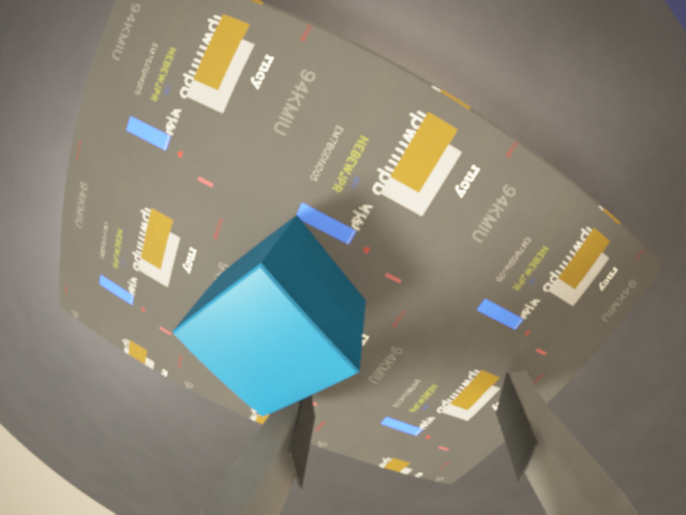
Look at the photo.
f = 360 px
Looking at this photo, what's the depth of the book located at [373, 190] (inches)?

4.0 inches

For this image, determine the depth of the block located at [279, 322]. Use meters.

0.080 meters

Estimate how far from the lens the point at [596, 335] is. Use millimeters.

113 millimeters

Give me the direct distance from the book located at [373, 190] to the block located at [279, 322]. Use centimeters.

4.6 centimeters

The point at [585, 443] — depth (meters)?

0.181 meters

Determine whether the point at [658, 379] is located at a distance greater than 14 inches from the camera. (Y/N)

N

